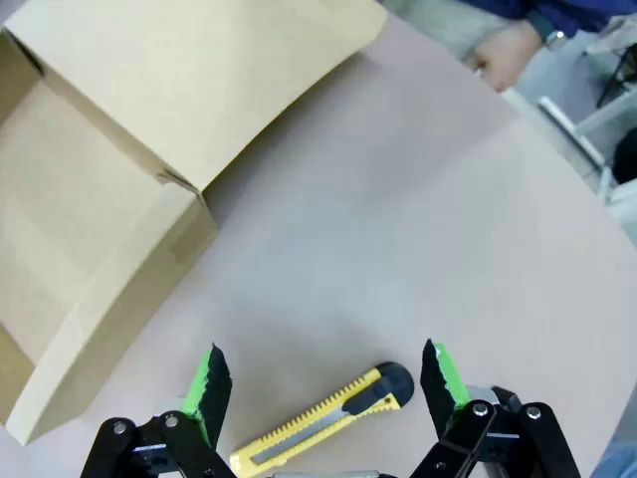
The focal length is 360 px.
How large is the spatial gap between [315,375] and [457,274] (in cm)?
13.8

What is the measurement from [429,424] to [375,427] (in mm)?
45

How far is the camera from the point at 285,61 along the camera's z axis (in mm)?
209

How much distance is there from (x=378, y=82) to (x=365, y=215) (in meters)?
0.13

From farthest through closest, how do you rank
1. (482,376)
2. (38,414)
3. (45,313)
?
(482,376), (45,313), (38,414)

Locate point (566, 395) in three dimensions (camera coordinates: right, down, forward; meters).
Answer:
(0.245, 0.146, 0.278)

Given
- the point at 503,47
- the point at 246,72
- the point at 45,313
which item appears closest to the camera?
the point at 246,72

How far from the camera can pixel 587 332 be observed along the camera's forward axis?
0.959 ft

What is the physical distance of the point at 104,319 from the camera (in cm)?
16.1

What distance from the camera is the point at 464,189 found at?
293 mm

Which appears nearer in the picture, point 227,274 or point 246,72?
point 246,72

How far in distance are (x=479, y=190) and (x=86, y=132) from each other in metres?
0.34

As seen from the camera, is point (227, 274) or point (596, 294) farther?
point (596, 294)

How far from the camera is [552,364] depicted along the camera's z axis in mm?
281

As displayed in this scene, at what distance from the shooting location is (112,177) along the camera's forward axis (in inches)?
9.90

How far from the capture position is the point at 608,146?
149.2 cm

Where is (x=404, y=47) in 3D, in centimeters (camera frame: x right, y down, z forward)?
(8.4, -19.7, 31.1)

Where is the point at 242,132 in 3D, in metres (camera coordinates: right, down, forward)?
(-0.041, -0.062, 0.186)

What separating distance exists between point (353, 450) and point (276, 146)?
0.24m

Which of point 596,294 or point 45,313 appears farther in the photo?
point 596,294

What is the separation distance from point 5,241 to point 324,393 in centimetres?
29.8

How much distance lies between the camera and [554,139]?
1428 millimetres

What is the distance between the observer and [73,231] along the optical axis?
0.790ft
